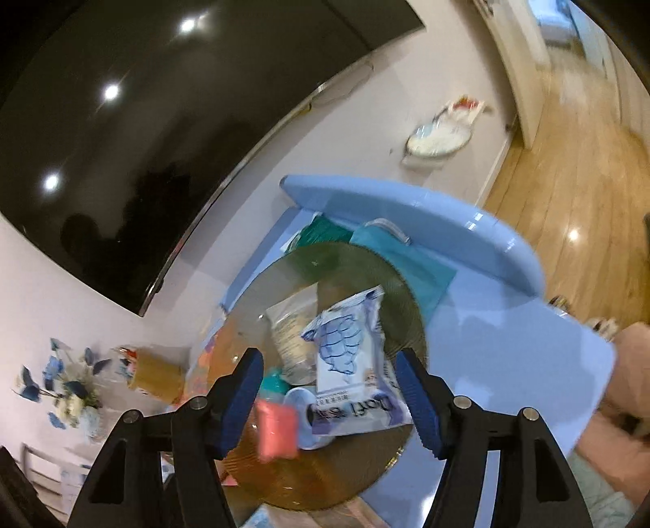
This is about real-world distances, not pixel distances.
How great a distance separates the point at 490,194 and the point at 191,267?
1.316m

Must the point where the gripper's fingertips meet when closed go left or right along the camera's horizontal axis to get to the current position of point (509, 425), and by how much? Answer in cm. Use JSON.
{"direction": "right", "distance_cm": 6.2}

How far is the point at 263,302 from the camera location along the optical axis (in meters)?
0.323

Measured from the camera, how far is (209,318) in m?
0.503

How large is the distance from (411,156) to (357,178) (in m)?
0.449

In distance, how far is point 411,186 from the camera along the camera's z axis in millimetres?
227

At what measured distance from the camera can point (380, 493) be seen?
0.560ft

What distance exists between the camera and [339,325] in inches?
8.35

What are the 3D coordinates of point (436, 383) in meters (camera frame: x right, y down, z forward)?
(0.042, 0.036, 0.084)

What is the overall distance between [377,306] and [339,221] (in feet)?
0.701

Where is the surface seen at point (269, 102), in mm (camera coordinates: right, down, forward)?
(-91, -291, 307)

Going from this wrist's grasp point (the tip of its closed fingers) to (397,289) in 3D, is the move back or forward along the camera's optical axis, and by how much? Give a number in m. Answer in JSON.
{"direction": "forward", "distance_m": 0.067}

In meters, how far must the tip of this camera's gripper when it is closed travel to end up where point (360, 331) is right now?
0.072

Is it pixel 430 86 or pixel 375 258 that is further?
pixel 430 86

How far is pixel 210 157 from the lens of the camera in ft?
0.991

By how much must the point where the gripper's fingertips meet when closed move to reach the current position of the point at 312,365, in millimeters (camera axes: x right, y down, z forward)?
(-17, 45, 128)

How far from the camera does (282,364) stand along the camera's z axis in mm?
285

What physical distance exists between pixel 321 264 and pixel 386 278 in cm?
10.1

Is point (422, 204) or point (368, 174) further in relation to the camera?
point (368, 174)

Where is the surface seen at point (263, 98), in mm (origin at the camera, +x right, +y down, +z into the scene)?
(-98, -295, 299)

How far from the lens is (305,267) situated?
303 millimetres

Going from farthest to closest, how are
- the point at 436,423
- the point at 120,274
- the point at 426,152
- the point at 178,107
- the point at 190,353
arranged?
the point at 426,152 > the point at 190,353 > the point at 120,274 > the point at 178,107 > the point at 436,423

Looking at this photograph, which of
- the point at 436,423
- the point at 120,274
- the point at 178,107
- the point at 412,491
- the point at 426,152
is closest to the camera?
the point at 436,423

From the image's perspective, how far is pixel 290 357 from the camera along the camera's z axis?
0.903 feet

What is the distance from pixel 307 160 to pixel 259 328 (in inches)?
14.77

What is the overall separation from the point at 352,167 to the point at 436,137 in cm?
28.7

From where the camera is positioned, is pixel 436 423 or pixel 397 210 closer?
pixel 436 423
